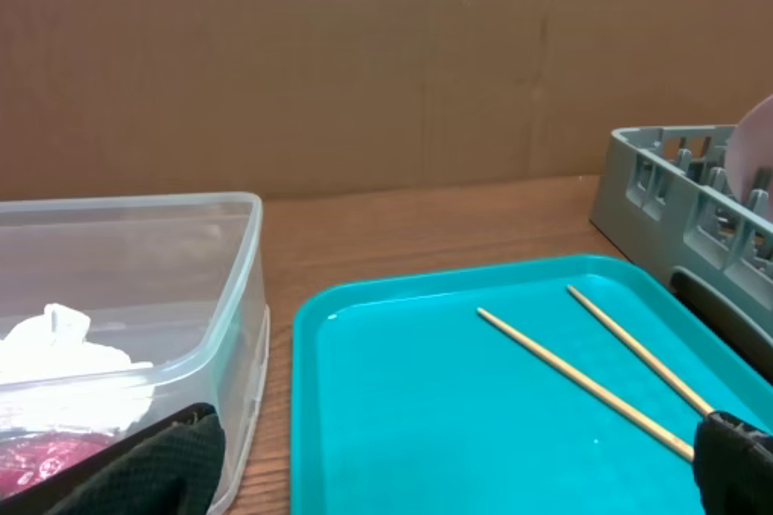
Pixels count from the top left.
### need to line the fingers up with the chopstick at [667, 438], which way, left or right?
right

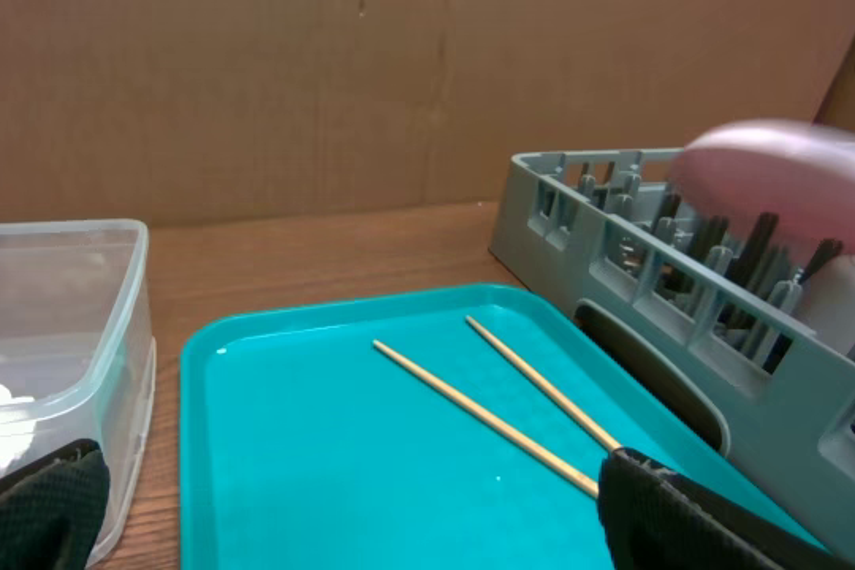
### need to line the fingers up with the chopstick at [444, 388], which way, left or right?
right

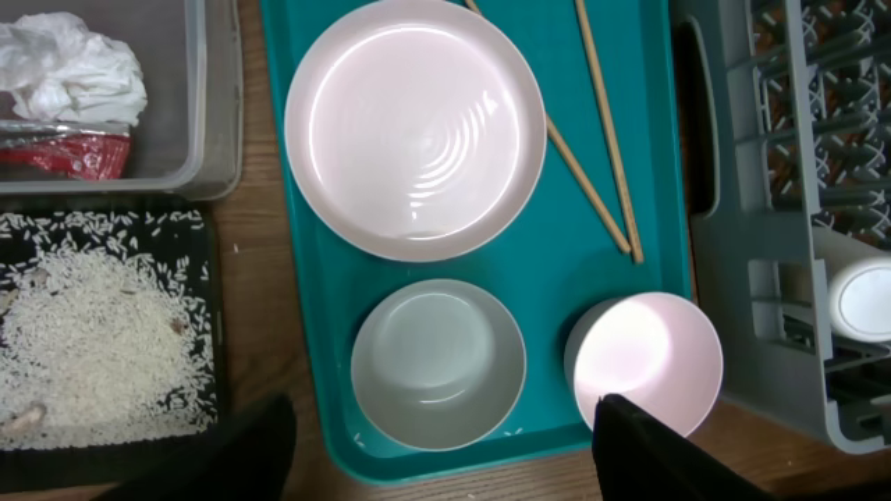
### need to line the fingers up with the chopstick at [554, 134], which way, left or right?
right

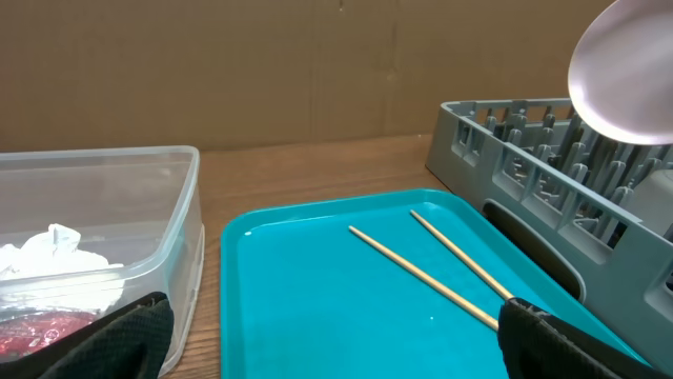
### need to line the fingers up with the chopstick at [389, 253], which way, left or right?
right

